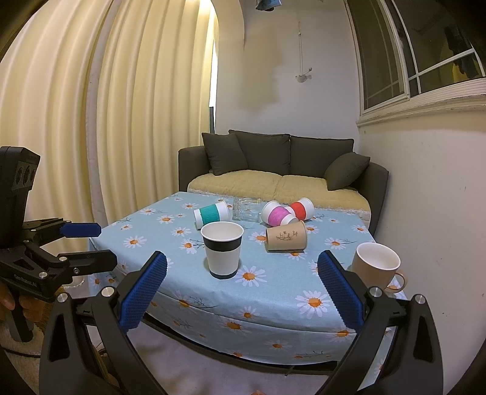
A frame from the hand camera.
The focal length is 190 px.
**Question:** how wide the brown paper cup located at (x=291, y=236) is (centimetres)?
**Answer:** Something like 5.7 centimetres.

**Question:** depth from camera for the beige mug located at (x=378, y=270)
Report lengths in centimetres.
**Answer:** 23.6 centimetres, roughly.

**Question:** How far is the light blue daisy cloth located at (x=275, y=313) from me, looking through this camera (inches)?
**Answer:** Around 10.4 inches.

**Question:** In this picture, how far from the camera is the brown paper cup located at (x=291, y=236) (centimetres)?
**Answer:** Looks like 39.9 centimetres.

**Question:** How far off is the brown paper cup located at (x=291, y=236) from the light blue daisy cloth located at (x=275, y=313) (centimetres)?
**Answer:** They're about 18.0 centimetres apart.

